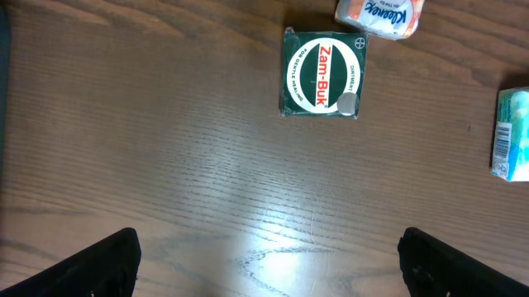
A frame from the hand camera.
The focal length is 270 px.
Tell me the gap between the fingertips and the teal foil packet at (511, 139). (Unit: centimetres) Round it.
24 centimetres
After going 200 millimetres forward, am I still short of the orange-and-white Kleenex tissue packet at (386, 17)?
no
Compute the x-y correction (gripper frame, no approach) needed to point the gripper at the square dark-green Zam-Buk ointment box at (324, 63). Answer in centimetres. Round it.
right: 4 centimetres, then up: 4 centimetres
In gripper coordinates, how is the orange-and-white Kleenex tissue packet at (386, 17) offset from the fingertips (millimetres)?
right: 84 millimetres, then up: 73 millimetres, then forward: 137 millimetres
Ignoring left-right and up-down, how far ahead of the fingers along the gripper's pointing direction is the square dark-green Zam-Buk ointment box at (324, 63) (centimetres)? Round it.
14 centimetres
